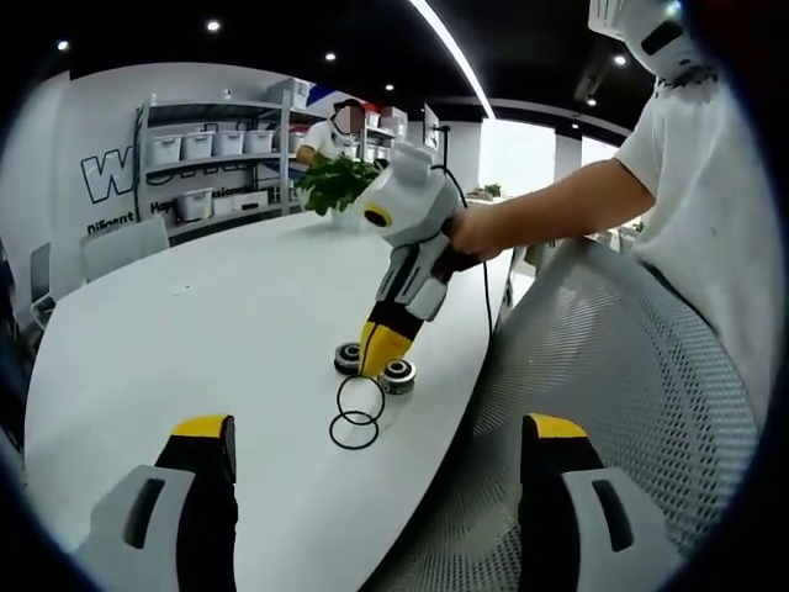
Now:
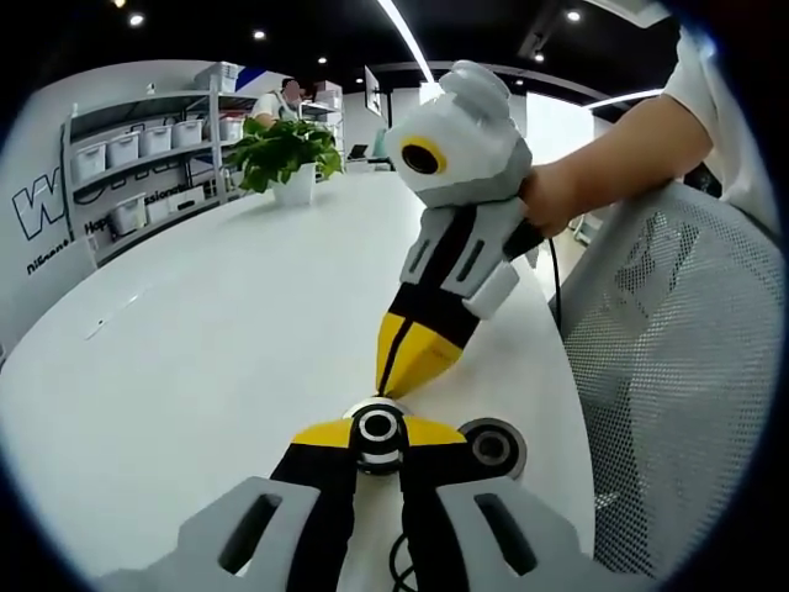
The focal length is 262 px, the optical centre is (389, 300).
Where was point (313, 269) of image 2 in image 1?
[349, 281]
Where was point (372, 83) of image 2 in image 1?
[431, 120]
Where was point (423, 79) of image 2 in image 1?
[484, 115]
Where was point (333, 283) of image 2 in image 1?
[359, 291]
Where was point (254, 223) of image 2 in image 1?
[313, 240]
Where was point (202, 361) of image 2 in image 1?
[271, 319]
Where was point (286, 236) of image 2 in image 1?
[336, 255]
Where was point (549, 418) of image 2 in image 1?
[449, 378]
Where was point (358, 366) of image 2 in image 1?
[357, 333]
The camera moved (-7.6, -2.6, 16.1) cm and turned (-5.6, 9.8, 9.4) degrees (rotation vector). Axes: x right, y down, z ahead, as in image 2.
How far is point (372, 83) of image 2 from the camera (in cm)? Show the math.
Match in image 1: (431, 120)
Lens distortion: too large to triangulate
Depth by eye ≈ 155.1 cm
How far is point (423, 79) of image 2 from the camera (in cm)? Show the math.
Match in image 1: (484, 115)
Lens distortion: too large to triangulate
Depth by eye ≈ 397.9 cm
